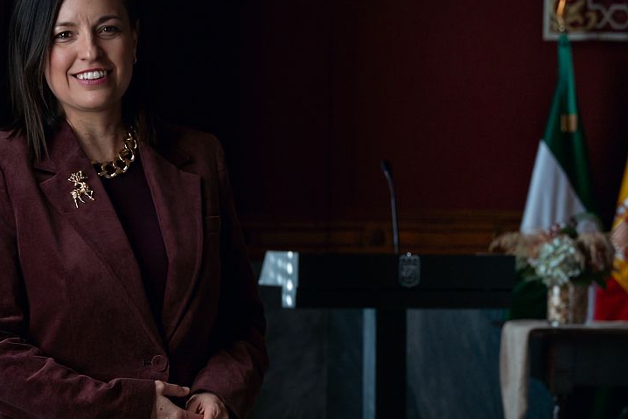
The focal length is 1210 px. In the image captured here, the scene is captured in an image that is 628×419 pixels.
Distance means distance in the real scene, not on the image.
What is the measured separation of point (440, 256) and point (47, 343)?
1.47 m

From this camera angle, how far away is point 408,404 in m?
5.24

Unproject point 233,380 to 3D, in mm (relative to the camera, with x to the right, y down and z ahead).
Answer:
(-124, 262, 1842)

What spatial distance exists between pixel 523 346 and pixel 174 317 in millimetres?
2408

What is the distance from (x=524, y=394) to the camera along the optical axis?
4.10 meters

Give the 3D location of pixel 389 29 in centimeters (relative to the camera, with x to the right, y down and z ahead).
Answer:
(32, -77, 532)

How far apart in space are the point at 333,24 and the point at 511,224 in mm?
1158

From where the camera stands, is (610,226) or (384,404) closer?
(384,404)

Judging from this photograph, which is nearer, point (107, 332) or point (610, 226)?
point (107, 332)

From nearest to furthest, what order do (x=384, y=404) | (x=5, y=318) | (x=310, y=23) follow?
(x=5, y=318) → (x=384, y=404) → (x=310, y=23)

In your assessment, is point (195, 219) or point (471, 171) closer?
point (195, 219)

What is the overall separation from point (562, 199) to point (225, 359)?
11.6 ft

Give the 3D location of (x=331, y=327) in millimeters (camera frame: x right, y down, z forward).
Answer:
(73, 510, 5199)

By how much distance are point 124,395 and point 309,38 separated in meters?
3.71

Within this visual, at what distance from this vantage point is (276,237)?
5.17m

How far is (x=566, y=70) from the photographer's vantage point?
17.4 ft

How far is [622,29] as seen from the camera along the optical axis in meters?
5.45

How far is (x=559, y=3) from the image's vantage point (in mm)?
5382

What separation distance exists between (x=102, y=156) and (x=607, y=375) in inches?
94.2

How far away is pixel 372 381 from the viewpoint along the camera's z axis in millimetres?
3063

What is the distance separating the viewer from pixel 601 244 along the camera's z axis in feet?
13.8

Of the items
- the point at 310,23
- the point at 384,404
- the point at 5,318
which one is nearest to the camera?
the point at 5,318

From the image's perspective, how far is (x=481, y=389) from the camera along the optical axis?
5.28m
